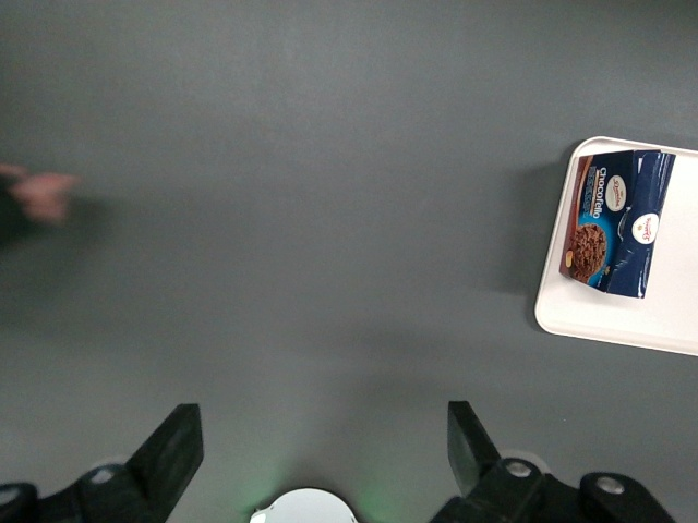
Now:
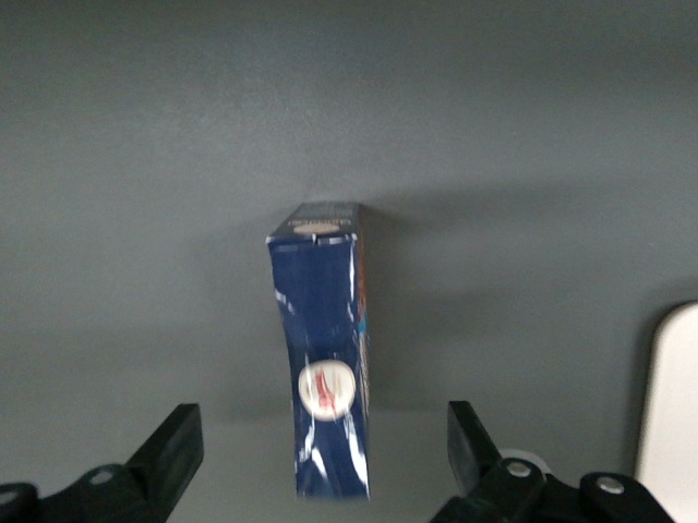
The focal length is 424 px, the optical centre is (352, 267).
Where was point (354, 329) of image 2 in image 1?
moved
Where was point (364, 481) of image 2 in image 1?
moved
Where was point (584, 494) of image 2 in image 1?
on the gripper
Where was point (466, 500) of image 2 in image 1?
on the gripper
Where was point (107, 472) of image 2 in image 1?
on the gripper
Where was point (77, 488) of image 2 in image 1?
on the gripper
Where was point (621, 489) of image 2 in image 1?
on the gripper
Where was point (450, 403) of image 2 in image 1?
on the gripper
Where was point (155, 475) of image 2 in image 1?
on the gripper
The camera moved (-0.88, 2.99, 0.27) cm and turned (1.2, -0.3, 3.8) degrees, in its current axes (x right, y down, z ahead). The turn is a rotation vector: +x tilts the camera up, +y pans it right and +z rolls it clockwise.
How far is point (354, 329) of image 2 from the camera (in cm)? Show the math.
Match in image 1: it moved, so can't triangulate
Depth by eye ≈ 13.7 cm
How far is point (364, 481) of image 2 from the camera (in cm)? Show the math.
Match in image 1: it moved, so can't triangulate
Depth by eye ≈ 13.6 cm
